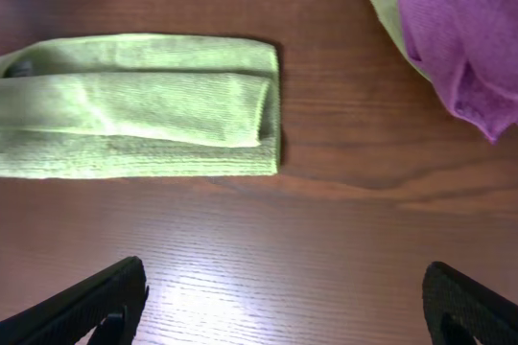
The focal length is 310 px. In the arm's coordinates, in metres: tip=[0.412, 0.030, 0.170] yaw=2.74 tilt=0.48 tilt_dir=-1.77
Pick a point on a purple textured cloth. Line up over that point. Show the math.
Purple textured cloth: pixel (501, 51)
Spot straight below the gripper: (303, 219)
Gap right in the picture ≈ 0.116 m
Gap up in the picture ≈ 0.108 m
Picture right, in the arm's axes = (cos(yaw), sin(yaw)) = (cos(2.74), sin(2.74)) = (-0.920, 0.391)
Picture up, in the arm's axes = (-sin(yaw), cos(yaw)) = (-0.391, -0.920)
Move = gap right * picture right + gap up * picture up = 0.116 * (-0.920, 0.391) + 0.108 * (-0.391, -0.920) = (-0.149, -0.054) m
Target = tip + move = (0.412, 0.030) + (-0.149, -0.054) = (0.263, -0.024) m
Distance to move = sqrt((-0.149)^2 + (-0.054)^2) = 0.158 m
Lined up before moving (within 0.02 m)? 0.158 >= 0.02, so no
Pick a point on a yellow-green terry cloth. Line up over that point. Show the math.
Yellow-green terry cloth: pixel (134, 104)
Spot straight below the gripper: (303, 219)
Gap right in the picture ≈ -0.143 m
Gap up in the picture ≈ 0.097 m
Picture right, in the arm's axes = (cos(yaw), sin(yaw)) = (cos(2.74), sin(2.74)) = (-0.920, 0.391)
Picture up, in the arm's axes = (-sin(yaw), cos(yaw)) = (-0.391, -0.920)
Move = gap right * picture right + gap up * picture up = -0.143 * (-0.920, 0.391) + 0.097 * (-0.391, -0.920) = (0.094, -0.145) m
Target = tip + move = (0.412, 0.030) + (0.094, -0.145) = (0.506, -0.115) m
Distance to move = sqrt(0.094^2 + (-0.145)^2) = 0.173 m
Lined up before moving (within 0.02 m)? 0.173 >= 0.02, so no
